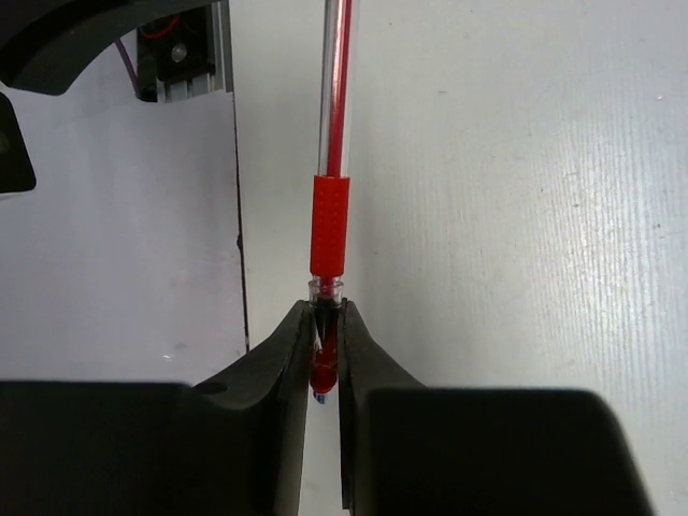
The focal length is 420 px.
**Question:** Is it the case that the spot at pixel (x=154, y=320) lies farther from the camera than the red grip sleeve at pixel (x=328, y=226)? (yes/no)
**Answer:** yes

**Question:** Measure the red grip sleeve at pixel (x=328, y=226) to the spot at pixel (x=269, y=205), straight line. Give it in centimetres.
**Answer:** roughly 29.6 cm

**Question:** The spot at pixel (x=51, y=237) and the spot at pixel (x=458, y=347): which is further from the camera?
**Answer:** the spot at pixel (x=51, y=237)

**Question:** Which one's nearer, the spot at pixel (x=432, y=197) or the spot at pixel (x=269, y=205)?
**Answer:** the spot at pixel (x=432, y=197)

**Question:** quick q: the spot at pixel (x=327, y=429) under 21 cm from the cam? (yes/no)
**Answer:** no

